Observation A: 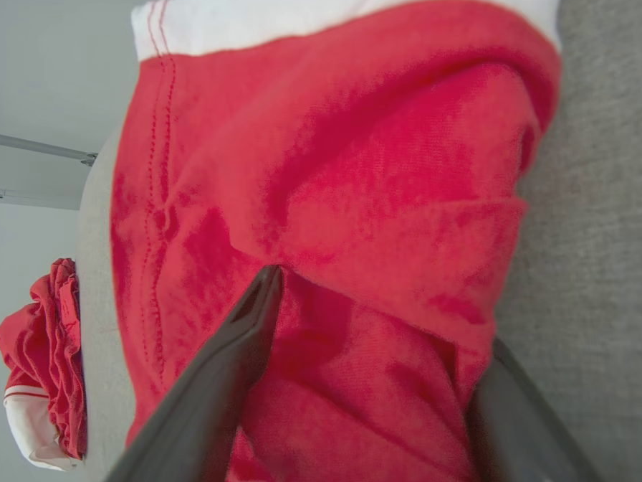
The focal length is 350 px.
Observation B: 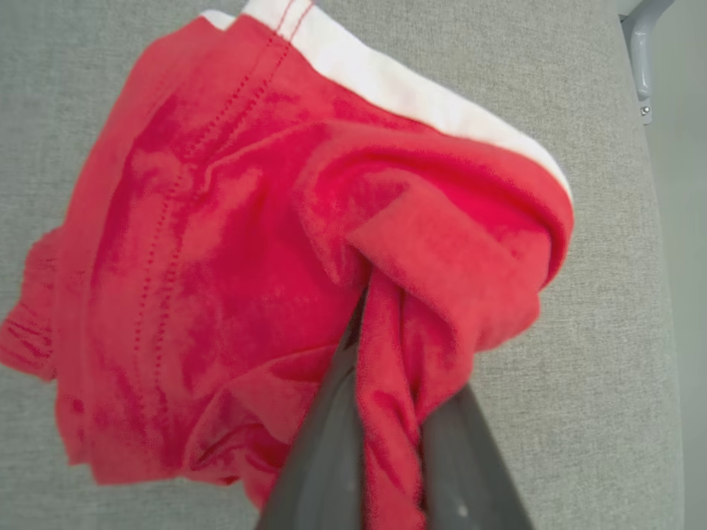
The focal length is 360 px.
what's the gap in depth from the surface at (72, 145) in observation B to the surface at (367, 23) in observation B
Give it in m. Around 0.030 meters, I think.
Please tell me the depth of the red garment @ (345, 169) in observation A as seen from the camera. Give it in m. The red garment @ (345, 169) in observation A sits about 0.091 meters away.
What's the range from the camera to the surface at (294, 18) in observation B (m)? 0.136 meters.
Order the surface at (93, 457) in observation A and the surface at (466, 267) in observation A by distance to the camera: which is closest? The surface at (466, 267) in observation A is the nearer one.
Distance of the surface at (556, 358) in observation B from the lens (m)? It's about 0.156 meters away.
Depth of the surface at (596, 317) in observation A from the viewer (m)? Close to 0.074 meters.
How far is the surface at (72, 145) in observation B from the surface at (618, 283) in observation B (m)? Roughly 0.244 meters.
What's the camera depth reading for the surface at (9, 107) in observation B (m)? It's roughly 0.141 meters from the lens.
